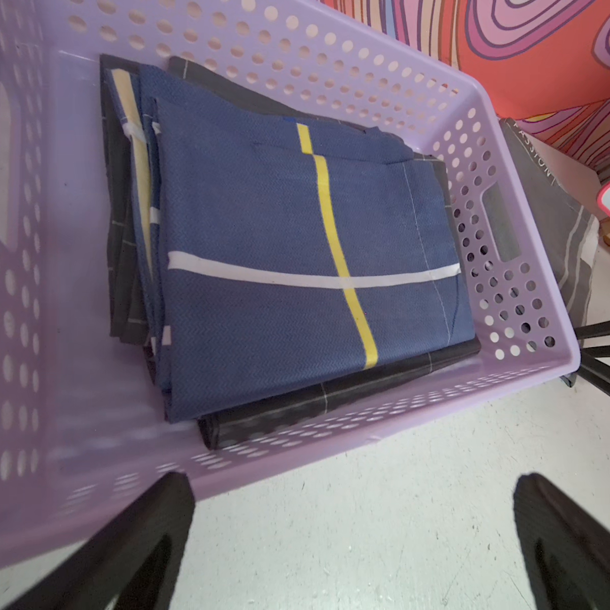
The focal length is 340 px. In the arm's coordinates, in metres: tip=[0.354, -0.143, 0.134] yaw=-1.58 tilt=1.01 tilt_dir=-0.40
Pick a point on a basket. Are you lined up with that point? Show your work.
Basket: at (36, 437)
Going straight down, the gripper lands at: (238, 480)
Error right in the picture ≈ -0.089 m
Error up in the picture ≈ 0.016 m
Picture right, in the arm's axes = (cos(yaw), sin(yaw)) = (cos(-1.58), sin(-1.58)) = (-0.009, -1.000)
Picture up, in the arm's axes = (-sin(yaw), cos(yaw)) = (1.000, -0.009)
Move = error right * picture right + error up * picture up = -0.089 * (-0.009, -1.000) + 0.016 * (1.000, -0.009) = (0.017, 0.089) m
Target = tip + move = (0.354, -0.143) + (0.017, 0.089) = (0.371, -0.054) m
Distance to move = sqrt(0.017^2 + 0.089^2) = 0.091 m
Lined up (within 0.02 m)? 0.091 >= 0.02, so no
